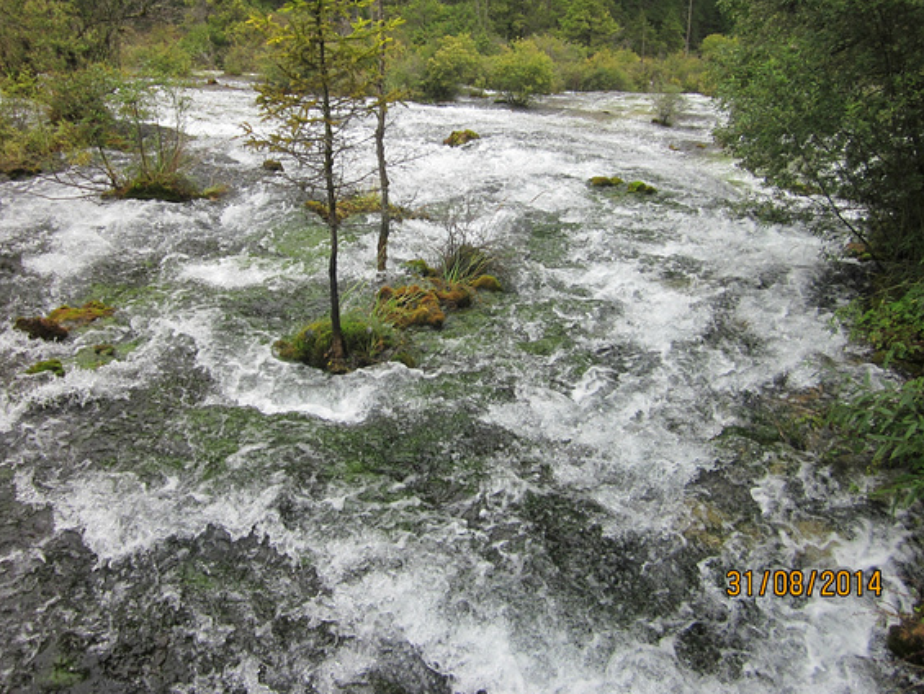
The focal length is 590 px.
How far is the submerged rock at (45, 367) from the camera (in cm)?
600.8
